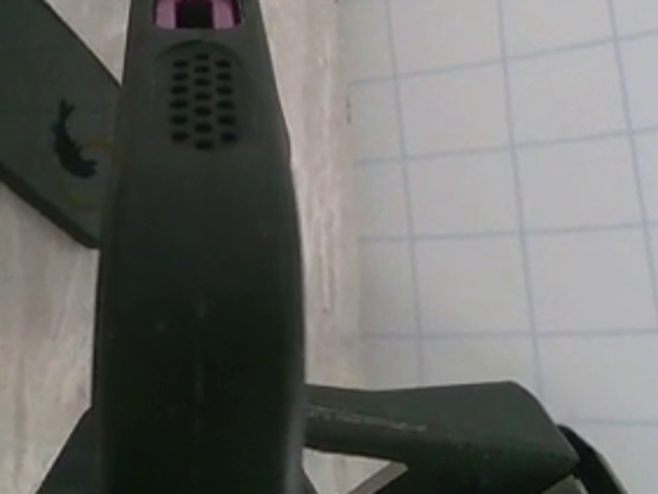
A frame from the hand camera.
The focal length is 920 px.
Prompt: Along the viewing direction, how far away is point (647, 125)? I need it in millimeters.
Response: 734 mm.

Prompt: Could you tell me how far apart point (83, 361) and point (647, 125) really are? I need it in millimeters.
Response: 515 mm.

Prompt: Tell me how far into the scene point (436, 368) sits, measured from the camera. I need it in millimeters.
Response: 776 mm.

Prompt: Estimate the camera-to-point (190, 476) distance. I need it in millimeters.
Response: 60 mm.

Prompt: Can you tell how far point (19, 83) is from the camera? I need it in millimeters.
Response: 321 mm.

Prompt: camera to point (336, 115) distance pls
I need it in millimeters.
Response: 705 mm.

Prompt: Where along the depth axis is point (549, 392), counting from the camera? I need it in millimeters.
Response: 749 mm.

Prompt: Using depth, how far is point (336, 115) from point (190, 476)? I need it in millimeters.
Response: 655 mm.

